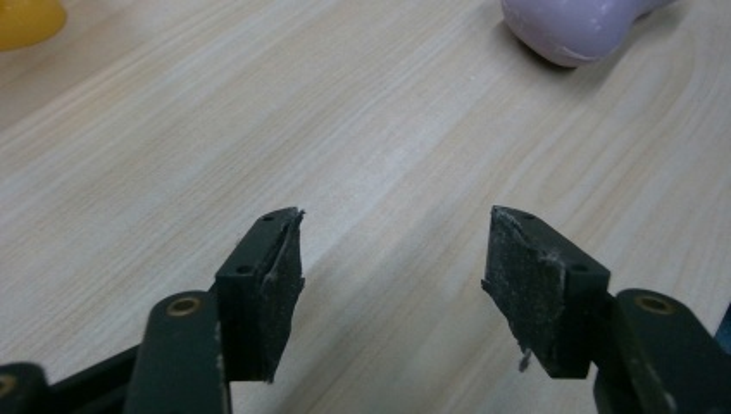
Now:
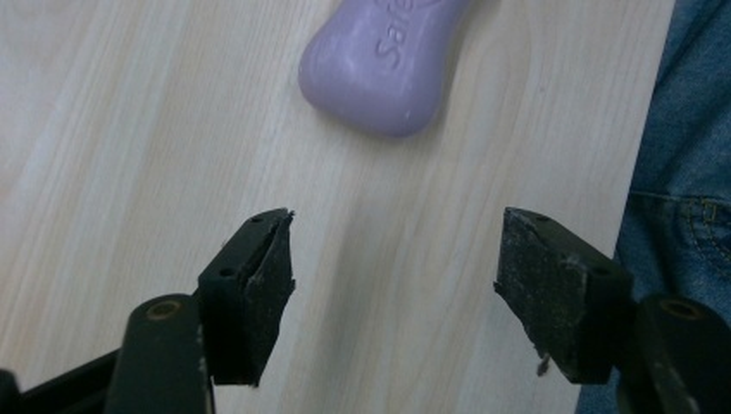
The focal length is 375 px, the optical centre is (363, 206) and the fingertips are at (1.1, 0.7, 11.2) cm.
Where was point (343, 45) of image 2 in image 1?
out of view
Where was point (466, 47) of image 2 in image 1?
[636, 46]
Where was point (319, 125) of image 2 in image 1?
[491, 43]
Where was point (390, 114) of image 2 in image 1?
[583, 17]
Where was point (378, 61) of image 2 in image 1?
out of view
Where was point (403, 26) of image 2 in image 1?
out of view
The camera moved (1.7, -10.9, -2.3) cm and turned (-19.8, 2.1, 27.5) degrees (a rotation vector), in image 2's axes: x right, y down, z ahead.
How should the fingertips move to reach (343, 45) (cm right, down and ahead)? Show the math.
Same point in image 1: out of view, so can't triangulate
Depth ≈ 12.4 cm
Right of the camera = (x - centre x) · depth / focal length = (343 - 363) · 12.4 / 375 = -0.7 cm
Down from the camera = (y - centre y) · depth / focal length = (45 - 206) · 12.4 / 375 = -5.3 cm
From the fingertips = (right, down, depth) - fingertips = (-0.7, -5.3, 12.4) - (1.1, 0.7, 11.2) = (-1.8, -6.0, 1.2) cm
Between the fingers? no
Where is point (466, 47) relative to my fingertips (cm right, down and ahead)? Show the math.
Same point in image 1: (636, 46)
Lens distortion: small
Corrected for the turn = (636, 46) rotated by (19.8, -2.1, -27.5) degrees = (530, -287)
Disparity in y = -287 - 47 = -334 px
Pixels from centre = -287 - 206 = -493 px
Depth = (focal length · move down - pixels from centre · move ahead) / disparity = (375 · (-10.9) - (-493) · (-2.3)) / (-334) = (-4087.5 - 1133.9) / (-334) = -5221.4 / (-334) = 15.6 cm
Right of the camera = (x - centre x) · depth / focal length = (466 - 363) · 15.6 / 375 = 4.3 cm
Down from the camera = (y - centre y) · depth / focal length = (47 - 206) · 15.6 / 375 = -6.6 cm
From the fingertips = (right, down, depth) - fingertips = (4.3, -6.6, 15.6) - (1.1, 0.7, 11.2) = (3.2, -7.3, 4.4) cm
Between the fingers? no
